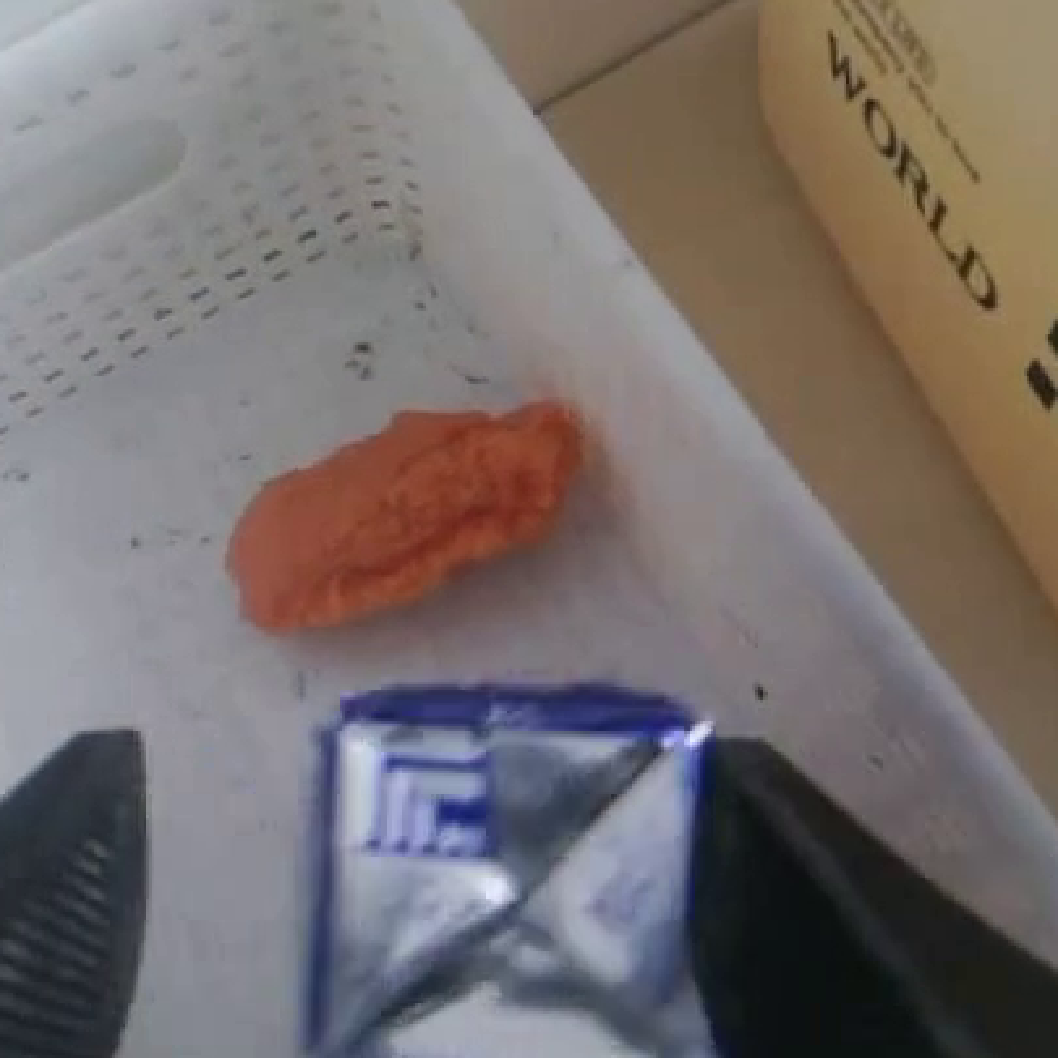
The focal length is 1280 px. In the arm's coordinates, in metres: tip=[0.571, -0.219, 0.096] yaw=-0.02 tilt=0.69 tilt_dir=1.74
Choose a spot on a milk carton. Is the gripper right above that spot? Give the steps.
Milk carton: at (515, 923)
Spot straight below the gripper: (465, 838)
Error right in the picture ≈ 0.005 m
Error up in the picture ≈ -0.009 m
Picture right, in the arm's axes = (cos(yaw), sin(yaw)) = (cos(-0.02), sin(-0.02)) = (1.000, -0.020)
Picture up, in the arm's axes = (-sin(yaw), cos(yaw)) = (0.020, 1.000)
Move = error right * picture right + error up * picture up = 0.005 * (1.000, -0.020) + (-0.009) * (0.020, 1.000) = (0.005, -0.009) m
Goal = tip + move = (0.571, -0.219) + (0.005, -0.009) = (0.576, -0.228) m
Distance to move = sqrt(0.005^2 + (-0.009)^2) = 0.010 m
Lined up (within 0.02 m)? 0.010 < 0.02, so yes
